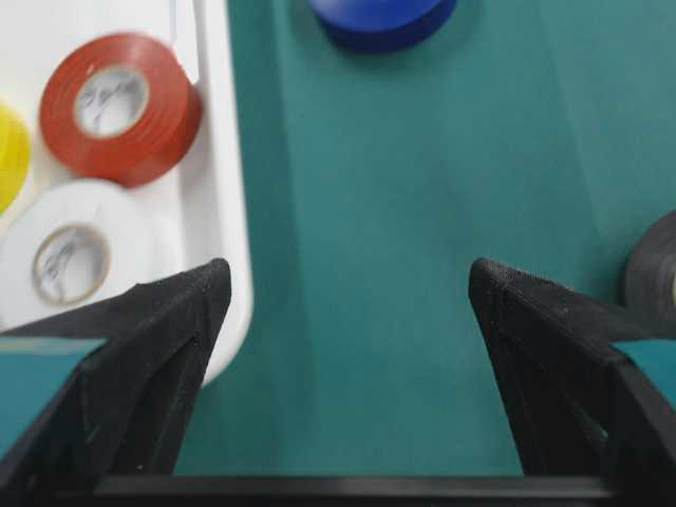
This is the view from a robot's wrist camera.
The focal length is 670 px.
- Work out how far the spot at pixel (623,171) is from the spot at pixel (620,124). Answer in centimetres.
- 2.2cm
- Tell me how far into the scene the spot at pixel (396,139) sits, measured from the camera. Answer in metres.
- 0.309m
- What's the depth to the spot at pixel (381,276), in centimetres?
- 29.0cm
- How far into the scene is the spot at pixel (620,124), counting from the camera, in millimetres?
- 291mm
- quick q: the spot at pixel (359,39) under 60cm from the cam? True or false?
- true
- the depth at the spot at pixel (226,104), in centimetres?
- 28.4cm
